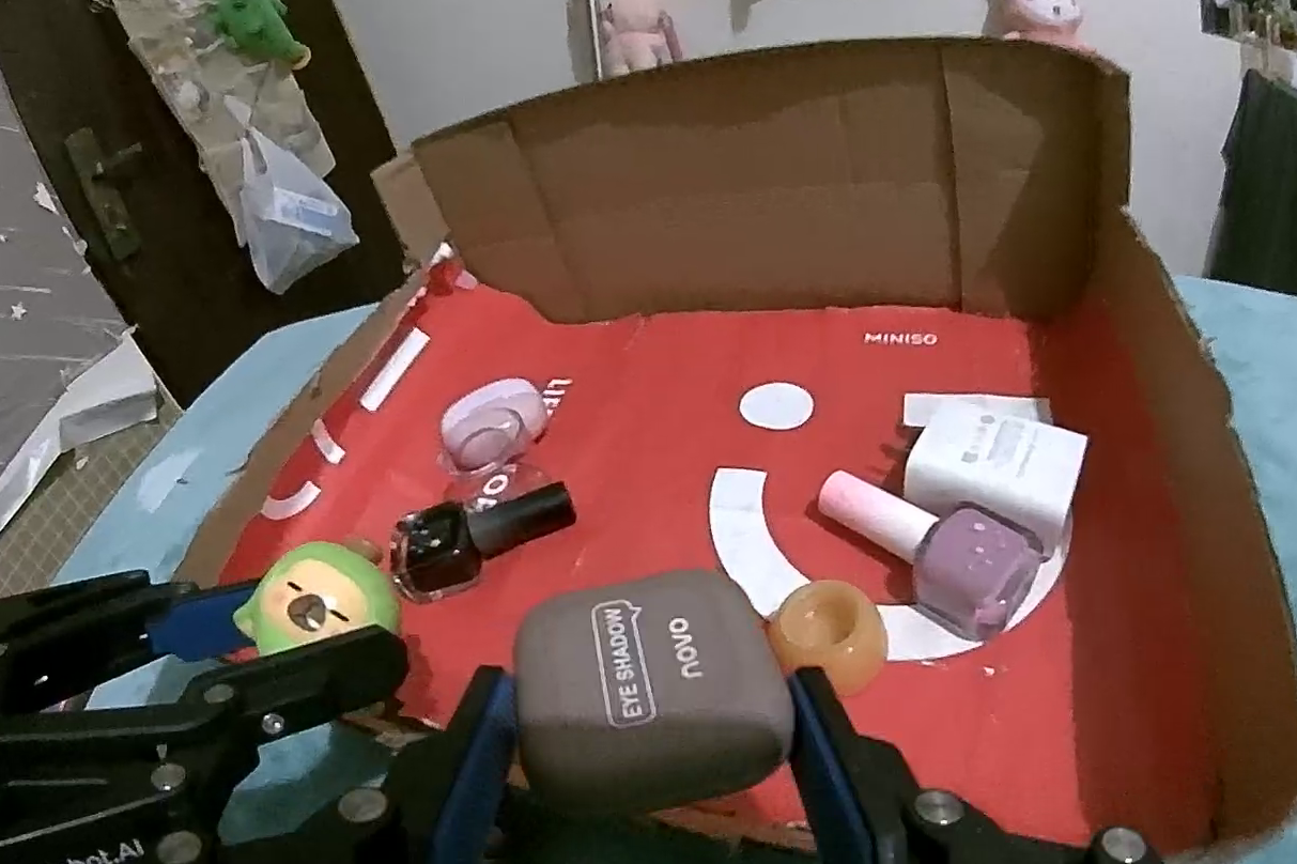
the grey eyeshadow case real width ... 46 millimeters.
distance from camera to the grey eyeshadow case ... 110 millimeters.
